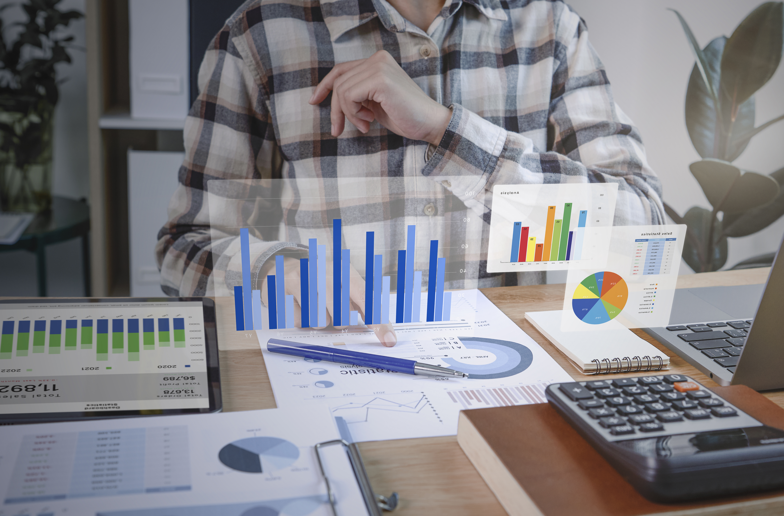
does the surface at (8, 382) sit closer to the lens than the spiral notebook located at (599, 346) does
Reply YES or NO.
YES
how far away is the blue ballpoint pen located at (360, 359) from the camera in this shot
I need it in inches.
21.0 in
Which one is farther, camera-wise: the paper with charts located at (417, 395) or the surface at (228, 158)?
the surface at (228, 158)
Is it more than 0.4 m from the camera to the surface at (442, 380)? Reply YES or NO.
YES
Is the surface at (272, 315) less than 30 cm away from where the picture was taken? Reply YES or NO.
NO
